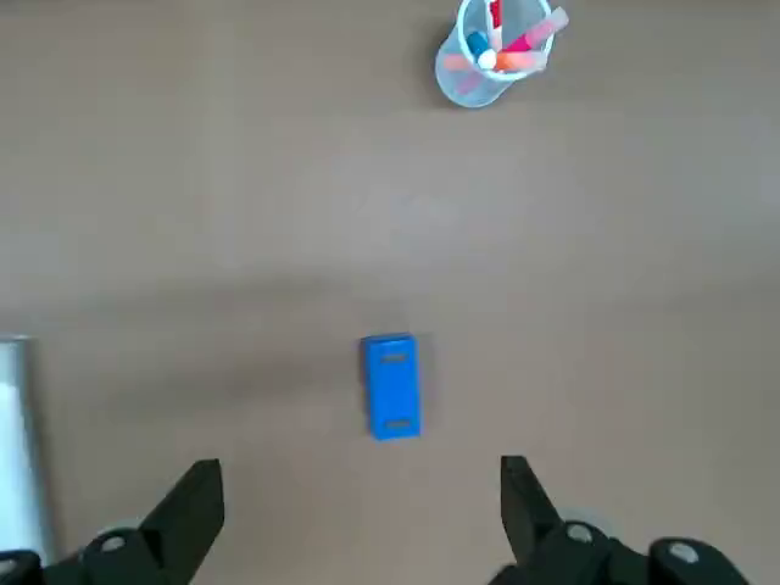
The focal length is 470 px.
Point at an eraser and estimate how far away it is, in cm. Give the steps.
Pixel: (395, 386)
Endpoints: (388, 334), (394, 439)
Size in pixels = √((394 − 388)² + (439 − 334)²) = 105 px
Physical size ≈ 11.5 cm
Distance = focal length × physical size ÷ size in pixels = 470 × 11.5 ÷ 105 = 51.5 cm
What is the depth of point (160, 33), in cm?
47.5
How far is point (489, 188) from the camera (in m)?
0.53
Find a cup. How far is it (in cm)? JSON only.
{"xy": [485, 74], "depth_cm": 42.7}
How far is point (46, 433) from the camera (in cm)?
49.9
